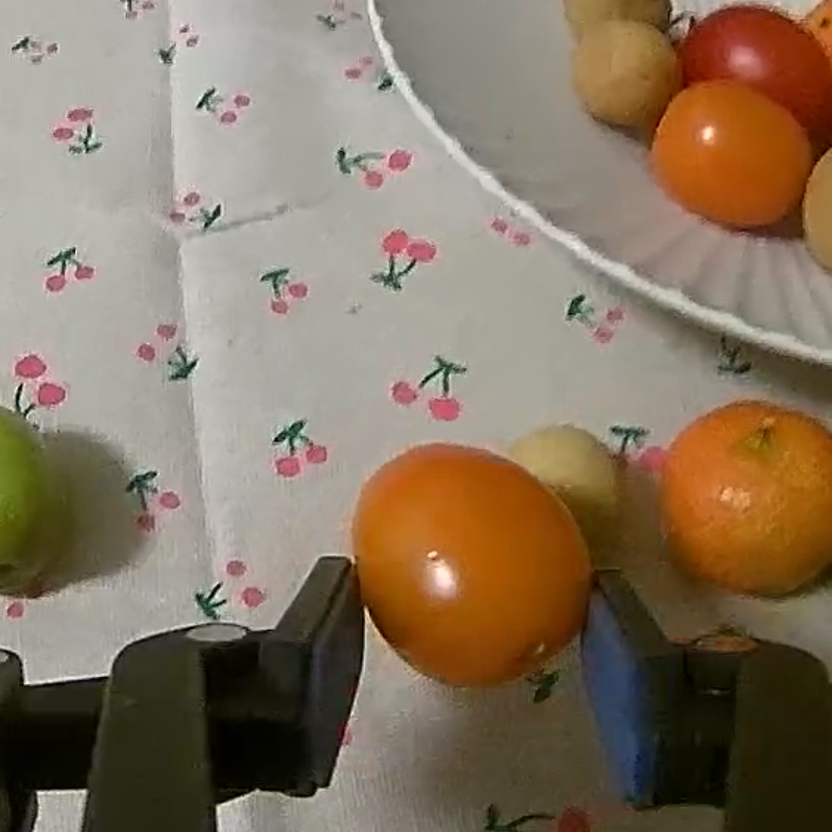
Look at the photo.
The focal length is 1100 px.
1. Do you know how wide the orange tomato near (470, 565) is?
35 mm
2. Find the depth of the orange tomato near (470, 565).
137 mm
